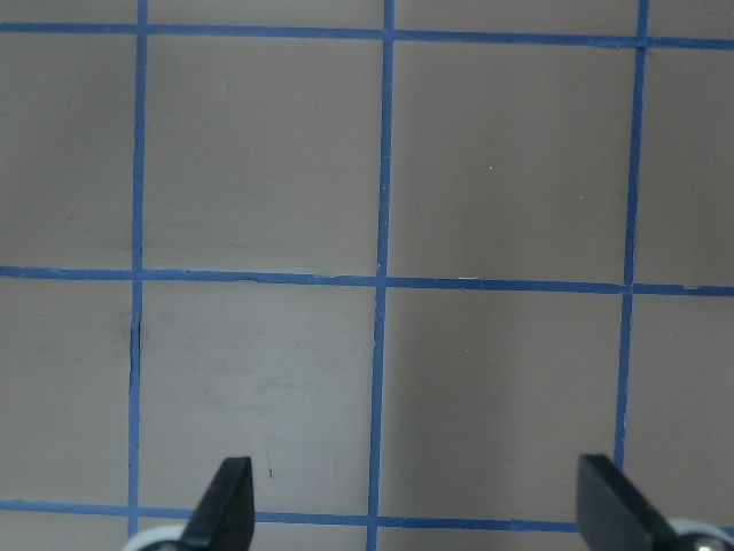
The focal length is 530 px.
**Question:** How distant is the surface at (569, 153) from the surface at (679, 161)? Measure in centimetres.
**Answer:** 10.7

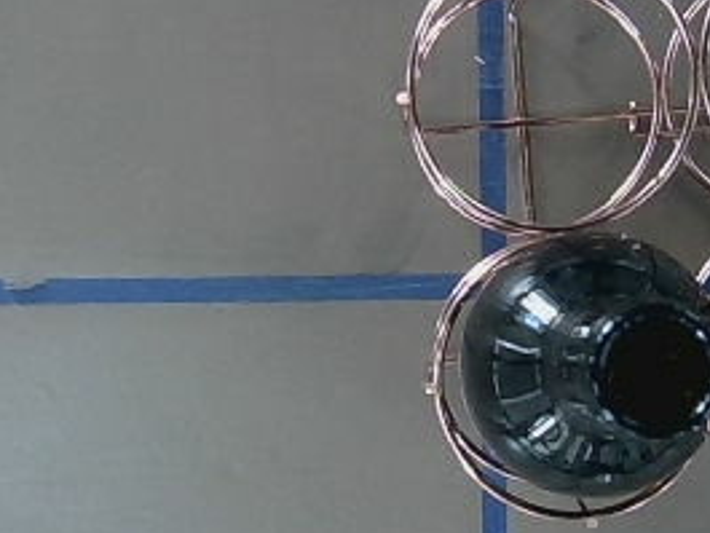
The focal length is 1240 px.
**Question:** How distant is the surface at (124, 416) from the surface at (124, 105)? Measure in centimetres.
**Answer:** 12.0

